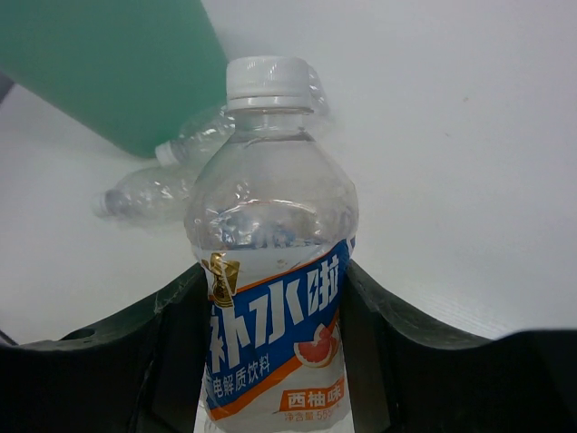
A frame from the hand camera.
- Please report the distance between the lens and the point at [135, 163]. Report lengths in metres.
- Around 0.483 m.
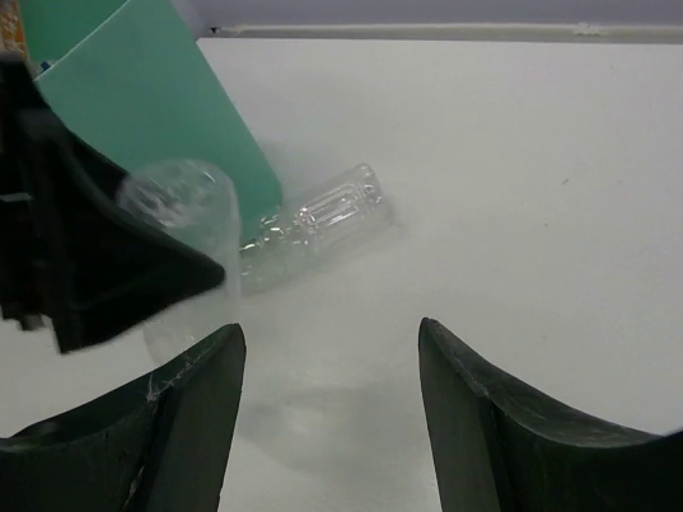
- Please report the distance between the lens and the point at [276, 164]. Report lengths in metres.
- Around 0.612 m.
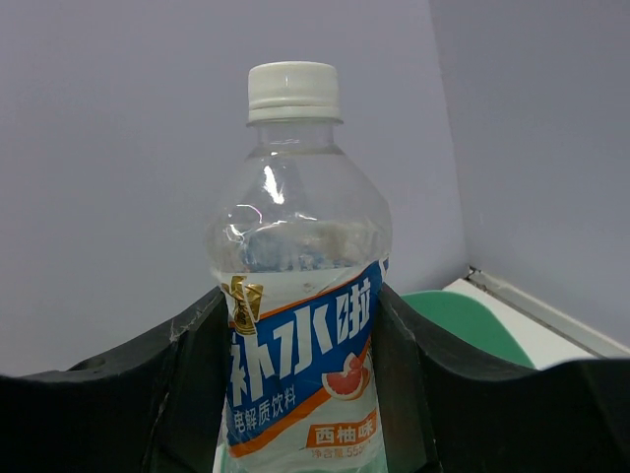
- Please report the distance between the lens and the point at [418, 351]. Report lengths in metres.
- Around 0.082 m.
